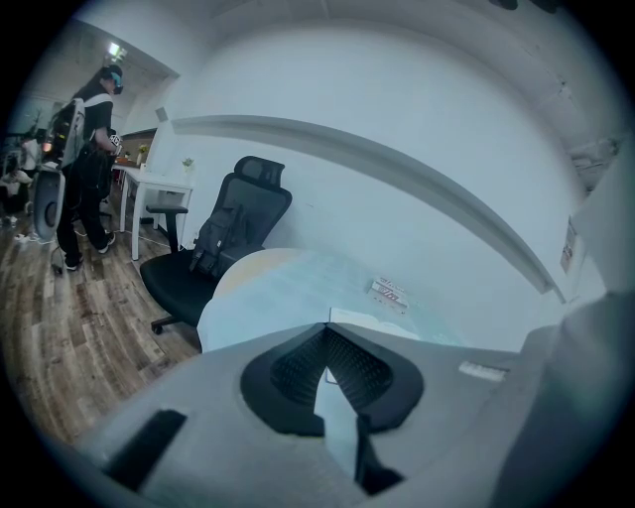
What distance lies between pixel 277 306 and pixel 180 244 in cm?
186.9

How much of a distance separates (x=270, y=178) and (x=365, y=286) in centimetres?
80.7

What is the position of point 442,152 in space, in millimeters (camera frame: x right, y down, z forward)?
(703, -577, 619)

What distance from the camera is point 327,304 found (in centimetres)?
39.7

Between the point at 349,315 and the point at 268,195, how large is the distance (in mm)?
792

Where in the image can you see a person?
(85, 149)

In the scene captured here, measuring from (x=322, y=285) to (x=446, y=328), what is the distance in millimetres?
628

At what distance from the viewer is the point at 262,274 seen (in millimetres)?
402

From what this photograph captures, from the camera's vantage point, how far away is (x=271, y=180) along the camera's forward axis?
2.718ft

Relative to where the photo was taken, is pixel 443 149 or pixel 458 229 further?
pixel 458 229

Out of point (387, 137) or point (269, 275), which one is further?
point (387, 137)

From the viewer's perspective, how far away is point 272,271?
44.1cm

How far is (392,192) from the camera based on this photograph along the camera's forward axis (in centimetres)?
86.1

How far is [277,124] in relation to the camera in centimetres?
90.6

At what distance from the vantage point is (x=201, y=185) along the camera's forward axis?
1.204 m

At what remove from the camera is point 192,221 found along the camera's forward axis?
1290 millimetres

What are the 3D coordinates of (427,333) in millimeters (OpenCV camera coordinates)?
(388, 295, 433)

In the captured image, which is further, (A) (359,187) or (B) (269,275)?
(A) (359,187)
